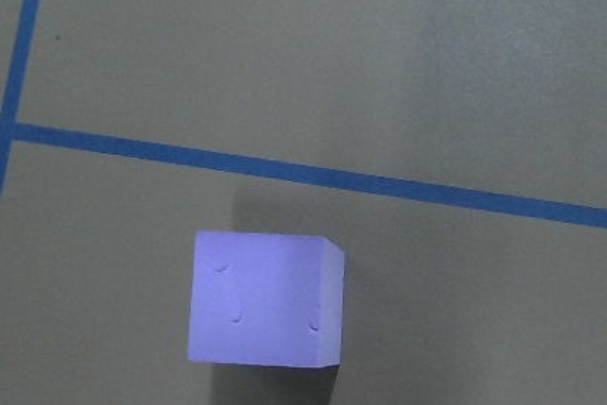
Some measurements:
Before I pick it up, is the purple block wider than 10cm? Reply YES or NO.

NO

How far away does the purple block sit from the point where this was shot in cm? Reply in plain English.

Roughly 30.5cm.

